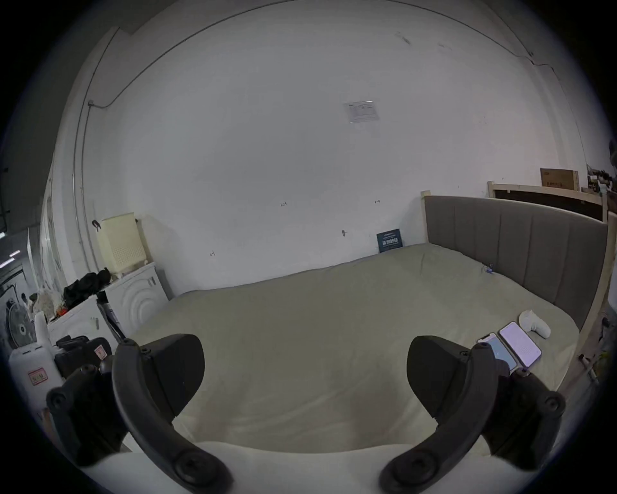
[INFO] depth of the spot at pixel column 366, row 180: 1108 millimetres
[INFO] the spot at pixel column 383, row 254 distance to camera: 1122 millimetres
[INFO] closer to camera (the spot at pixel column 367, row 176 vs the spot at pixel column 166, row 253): the spot at pixel column 367, row 176
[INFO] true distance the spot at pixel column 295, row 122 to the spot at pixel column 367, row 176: 596 millimetres
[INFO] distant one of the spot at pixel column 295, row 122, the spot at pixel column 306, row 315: the spot at pixel column 295, row 122
